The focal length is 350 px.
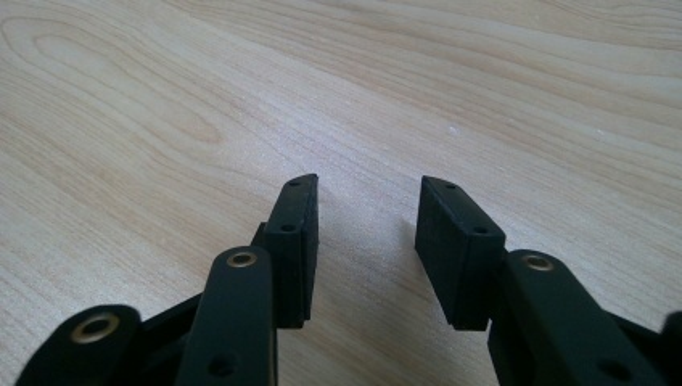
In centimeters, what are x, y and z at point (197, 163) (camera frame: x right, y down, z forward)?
(-5.1, -1.1, 12.5)

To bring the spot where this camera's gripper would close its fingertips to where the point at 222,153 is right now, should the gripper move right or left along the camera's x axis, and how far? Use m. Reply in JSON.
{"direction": "left", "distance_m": 0.051}

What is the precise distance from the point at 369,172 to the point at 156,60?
0.103 m

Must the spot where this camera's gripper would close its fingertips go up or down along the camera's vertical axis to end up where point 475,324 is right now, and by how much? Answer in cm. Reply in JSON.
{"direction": "down", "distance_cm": 2.1}

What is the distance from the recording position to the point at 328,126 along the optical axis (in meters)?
0.131

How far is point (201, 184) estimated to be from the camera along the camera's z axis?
4.77 inches

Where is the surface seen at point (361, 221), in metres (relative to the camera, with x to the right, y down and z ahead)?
(0.007, 0.009, 0.115)

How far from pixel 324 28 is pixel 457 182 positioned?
0.090m

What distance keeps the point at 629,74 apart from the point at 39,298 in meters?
0.227

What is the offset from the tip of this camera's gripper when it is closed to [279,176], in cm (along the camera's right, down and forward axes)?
(-3.0, -1.2, 1.0)

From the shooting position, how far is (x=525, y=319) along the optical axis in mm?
55

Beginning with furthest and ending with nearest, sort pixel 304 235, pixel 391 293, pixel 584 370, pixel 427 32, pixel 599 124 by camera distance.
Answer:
1. pixel 427 32
2. pixel 599 124
3. pixel 391 293
4. pixel 304 235
5. pixel 584 370

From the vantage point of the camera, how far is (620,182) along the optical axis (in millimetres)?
121

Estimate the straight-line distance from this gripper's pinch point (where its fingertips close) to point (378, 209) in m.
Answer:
0.006

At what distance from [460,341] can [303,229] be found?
6.1 cm

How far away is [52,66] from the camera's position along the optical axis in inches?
5.71

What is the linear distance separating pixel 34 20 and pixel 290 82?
12.4cm

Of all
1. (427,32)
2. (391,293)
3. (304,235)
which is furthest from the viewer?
(427,32)

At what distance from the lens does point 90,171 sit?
0.124 meters

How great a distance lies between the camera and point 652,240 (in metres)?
0.112

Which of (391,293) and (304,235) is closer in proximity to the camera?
(304,235)

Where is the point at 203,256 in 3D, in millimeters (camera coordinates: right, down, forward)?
(-43, 20, 110)

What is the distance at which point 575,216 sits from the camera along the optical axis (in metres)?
0.116

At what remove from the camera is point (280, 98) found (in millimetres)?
137

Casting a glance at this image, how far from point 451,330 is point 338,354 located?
0.033 metres

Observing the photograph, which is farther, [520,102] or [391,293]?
[520,102]

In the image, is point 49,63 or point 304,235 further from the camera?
point 49,63
